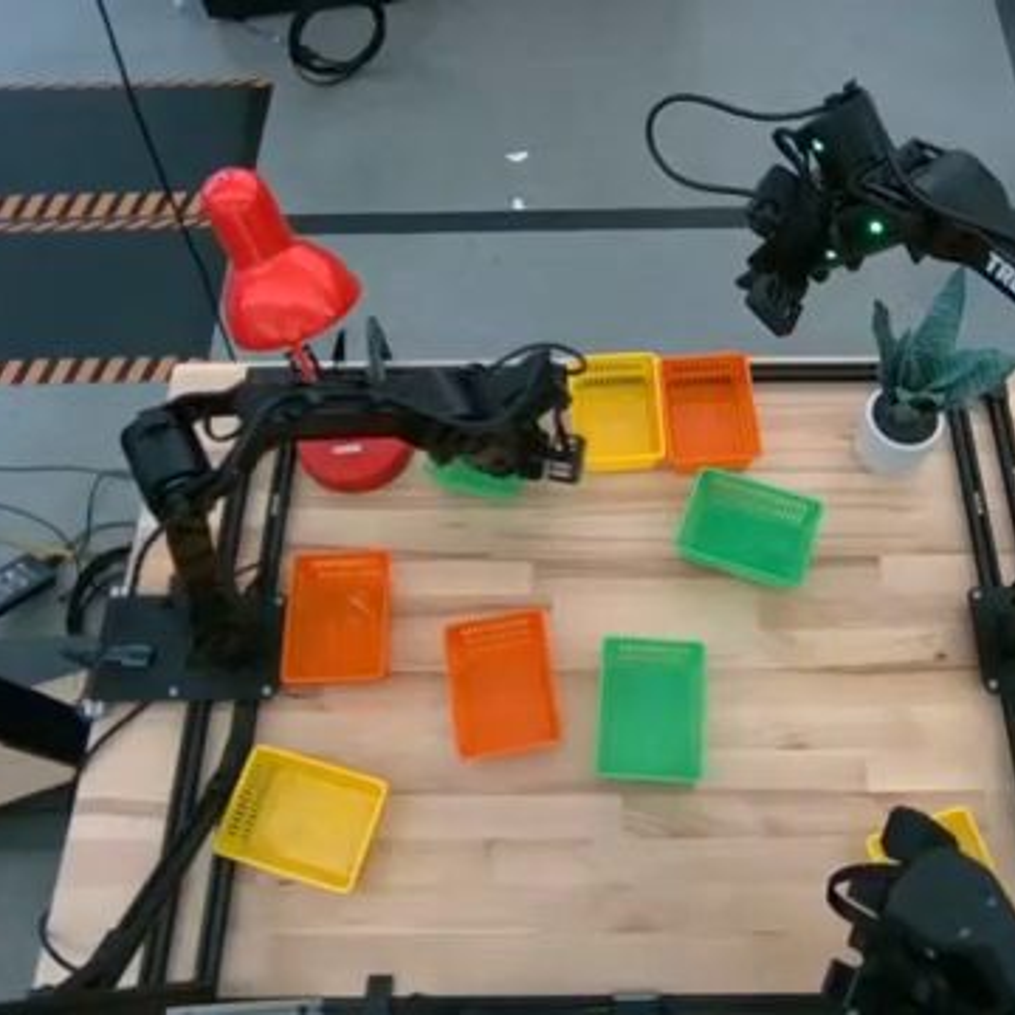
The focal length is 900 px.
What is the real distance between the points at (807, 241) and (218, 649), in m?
0.717
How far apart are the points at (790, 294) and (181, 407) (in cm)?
54.4
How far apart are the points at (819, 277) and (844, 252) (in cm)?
5.2
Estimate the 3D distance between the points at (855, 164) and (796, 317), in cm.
14.5
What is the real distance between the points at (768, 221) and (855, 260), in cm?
9.3
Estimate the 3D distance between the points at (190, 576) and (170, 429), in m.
0.180
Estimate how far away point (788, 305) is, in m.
0.842
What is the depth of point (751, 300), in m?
0.832
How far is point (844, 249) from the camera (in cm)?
81.5
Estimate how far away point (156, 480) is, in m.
0.691
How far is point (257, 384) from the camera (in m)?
0.730
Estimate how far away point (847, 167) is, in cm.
76.2
